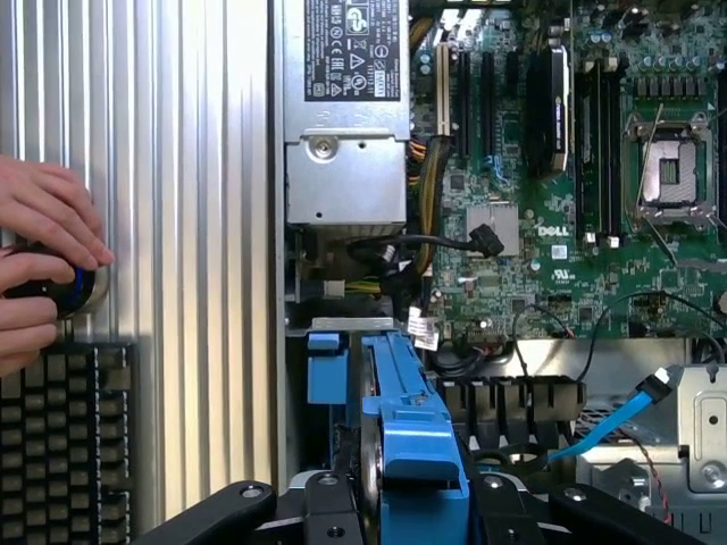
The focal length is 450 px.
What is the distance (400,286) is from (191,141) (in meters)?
0.24

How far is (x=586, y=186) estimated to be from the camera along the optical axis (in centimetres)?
37.3

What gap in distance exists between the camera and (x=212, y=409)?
403mm

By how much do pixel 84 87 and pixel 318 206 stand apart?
1.041ft

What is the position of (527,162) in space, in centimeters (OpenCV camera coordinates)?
(13.5, -9.4, 36.3)

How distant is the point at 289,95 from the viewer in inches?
9.19

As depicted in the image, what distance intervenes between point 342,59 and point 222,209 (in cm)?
21.3

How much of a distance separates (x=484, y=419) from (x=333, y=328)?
0.454ft

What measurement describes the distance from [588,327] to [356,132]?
278 millimetres

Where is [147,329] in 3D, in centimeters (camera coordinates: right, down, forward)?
(-19.6, 4.7, 40.3)

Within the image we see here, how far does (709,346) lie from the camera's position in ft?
1.30

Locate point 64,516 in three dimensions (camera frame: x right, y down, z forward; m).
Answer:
(-0.248, 0.199, 0.368)

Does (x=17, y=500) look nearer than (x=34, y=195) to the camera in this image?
No

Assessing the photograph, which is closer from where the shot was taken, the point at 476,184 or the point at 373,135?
the point at 373,135

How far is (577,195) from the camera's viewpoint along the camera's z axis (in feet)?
1.25

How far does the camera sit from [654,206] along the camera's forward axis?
15.02 inches

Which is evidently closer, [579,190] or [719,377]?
[719,377]

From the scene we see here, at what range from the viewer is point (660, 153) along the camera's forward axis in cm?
38.2

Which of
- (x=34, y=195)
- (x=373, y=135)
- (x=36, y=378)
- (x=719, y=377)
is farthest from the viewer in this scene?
(x=36, y=378)

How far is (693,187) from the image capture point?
38.2cm

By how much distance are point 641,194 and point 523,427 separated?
0.23 m

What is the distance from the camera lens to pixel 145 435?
40.0cm

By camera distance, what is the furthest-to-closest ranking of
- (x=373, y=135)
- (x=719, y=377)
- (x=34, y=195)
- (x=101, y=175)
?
(x=101, y=175) → (x=34, y=195) → (x=719, y=377) → (x=373, y=135)
